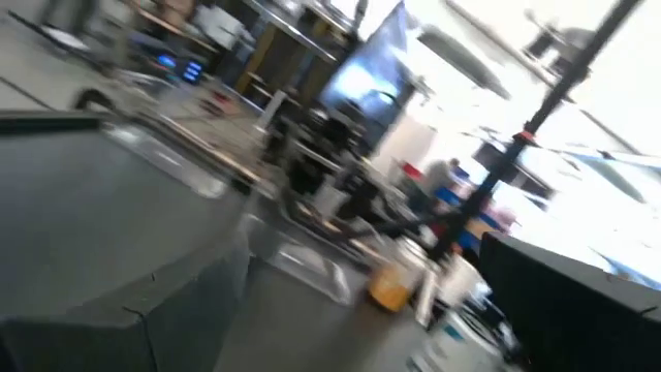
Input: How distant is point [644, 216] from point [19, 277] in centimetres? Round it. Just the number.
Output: 485
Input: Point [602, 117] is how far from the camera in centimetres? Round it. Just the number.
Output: 352
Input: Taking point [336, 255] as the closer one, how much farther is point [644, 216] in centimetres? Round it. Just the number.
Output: 280
